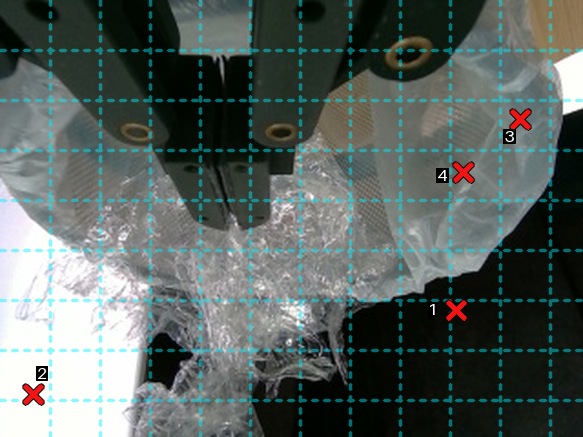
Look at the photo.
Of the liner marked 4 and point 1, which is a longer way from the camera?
point 1
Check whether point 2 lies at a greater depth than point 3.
yes
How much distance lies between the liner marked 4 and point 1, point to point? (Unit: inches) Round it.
40 inches
